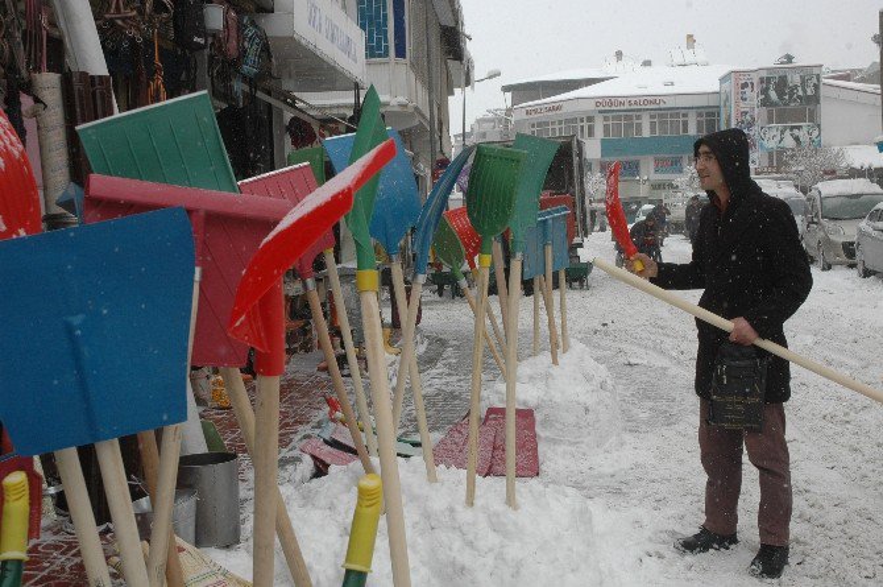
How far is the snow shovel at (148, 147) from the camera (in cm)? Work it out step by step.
Edges: (79, 140), (223, 140)
Physical size ≈ 34.5 cm
Size in pixels = 223 - 79 = 144 px
Focal length ≈ 820 px
Depth = focal length * physical size / size in pixels = 820 * 34.5 / 144 = 196.5 cm
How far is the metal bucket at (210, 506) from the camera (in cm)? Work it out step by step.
Edges: (207, 452), (211, 547)
Physical size ≈ 35.5 cm
Size in pixels = sqrt((211 - 207)^2 + (547 - 452)^2) = 95 px
Depth = focal length * physical size / size in pixels = 820 * 35.5 / 95 = 306.4 cm
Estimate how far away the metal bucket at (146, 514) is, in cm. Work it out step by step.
Edges: (134, 516), (196, 516)
Physical size ≈ 21.5 cm
Size in pixels = 196 - 134 = 62 px
Depth = focal length * physical size / size in pixels = 820 * 21.5 / 62 = 284.4 cm
